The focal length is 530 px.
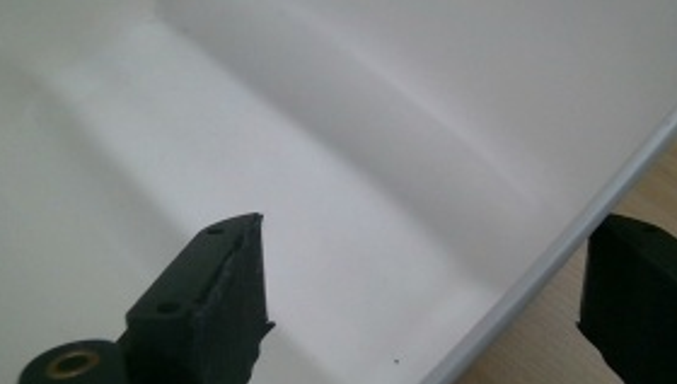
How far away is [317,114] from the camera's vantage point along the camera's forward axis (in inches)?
10.37

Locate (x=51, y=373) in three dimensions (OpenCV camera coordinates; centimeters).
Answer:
(-3.5, 2.2, 6.6)

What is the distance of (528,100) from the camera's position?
0.229m

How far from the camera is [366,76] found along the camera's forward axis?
27.2 cm

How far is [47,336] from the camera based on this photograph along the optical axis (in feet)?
0.708

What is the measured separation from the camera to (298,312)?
21.7 cm

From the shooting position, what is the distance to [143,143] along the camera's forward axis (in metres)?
0.262

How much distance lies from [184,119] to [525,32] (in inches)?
6.54

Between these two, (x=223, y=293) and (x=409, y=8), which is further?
(x=409, y=8)

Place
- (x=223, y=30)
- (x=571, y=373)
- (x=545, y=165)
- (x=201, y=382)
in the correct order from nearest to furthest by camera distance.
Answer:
(x=201, y=382) < (x=571, y=373) < (x=545, y=165) < (x=223, y=30)

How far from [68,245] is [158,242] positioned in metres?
0.039

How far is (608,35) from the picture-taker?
19.5cm

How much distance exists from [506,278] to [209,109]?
6.52 inches

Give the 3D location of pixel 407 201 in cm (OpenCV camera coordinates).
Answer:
(3.2, 0.5, 23.6)

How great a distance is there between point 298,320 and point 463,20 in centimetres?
15.2

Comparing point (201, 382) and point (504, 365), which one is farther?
point (504, 365)

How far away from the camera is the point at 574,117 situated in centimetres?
21.5

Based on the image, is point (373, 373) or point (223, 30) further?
point (223, 30)

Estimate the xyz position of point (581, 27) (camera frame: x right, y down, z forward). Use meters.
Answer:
(0.096, -0.065, 0.202)

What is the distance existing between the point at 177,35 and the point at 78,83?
5.6 centimetres

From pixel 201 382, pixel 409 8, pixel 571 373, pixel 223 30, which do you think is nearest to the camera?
pixel 201 382

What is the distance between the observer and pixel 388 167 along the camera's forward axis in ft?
0.797

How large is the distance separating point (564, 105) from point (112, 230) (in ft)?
0.673
